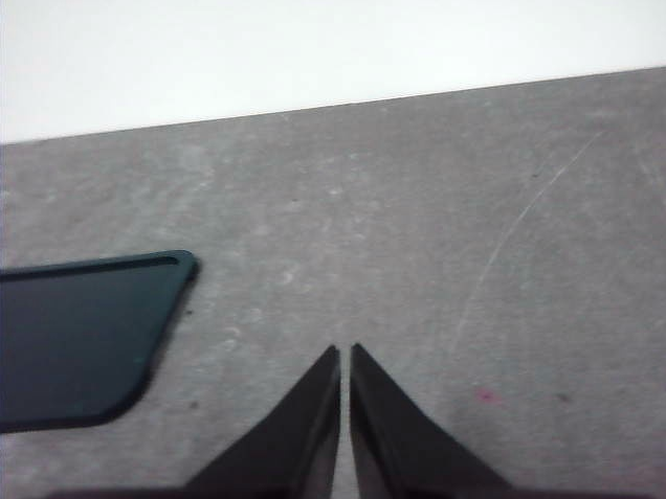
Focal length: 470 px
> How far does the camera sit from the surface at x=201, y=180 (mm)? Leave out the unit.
526
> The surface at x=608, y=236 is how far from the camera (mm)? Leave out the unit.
334
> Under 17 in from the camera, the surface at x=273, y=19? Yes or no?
no
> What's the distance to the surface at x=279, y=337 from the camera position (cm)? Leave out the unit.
30.0
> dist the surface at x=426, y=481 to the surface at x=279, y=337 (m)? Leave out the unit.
0.239
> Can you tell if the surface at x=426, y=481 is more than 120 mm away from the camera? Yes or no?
no
